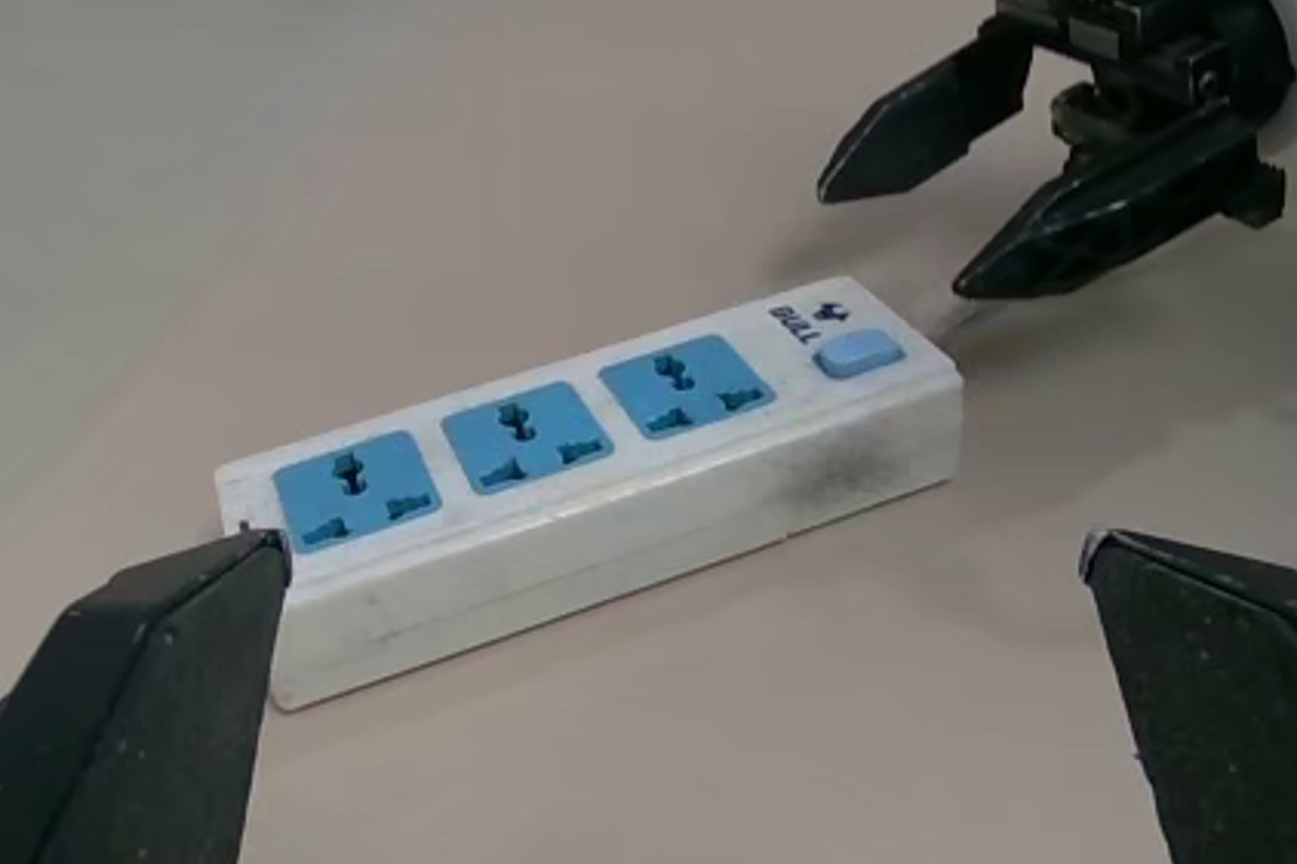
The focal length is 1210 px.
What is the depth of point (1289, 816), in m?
0.076
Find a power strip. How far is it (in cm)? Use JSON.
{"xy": [459, 521], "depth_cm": 27.3}
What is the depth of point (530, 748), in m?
0.265
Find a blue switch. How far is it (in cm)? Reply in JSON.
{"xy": [862, 352], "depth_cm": 29.7}
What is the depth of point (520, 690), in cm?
27.8
